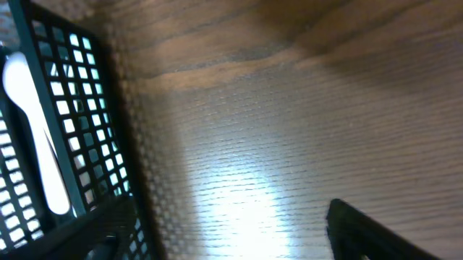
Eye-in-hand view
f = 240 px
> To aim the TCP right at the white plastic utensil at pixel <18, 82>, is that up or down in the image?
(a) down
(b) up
(b)
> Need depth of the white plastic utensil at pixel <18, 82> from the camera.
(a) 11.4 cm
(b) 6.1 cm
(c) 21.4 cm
(c)
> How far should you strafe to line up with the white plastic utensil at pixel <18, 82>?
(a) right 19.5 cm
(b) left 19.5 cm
(b)
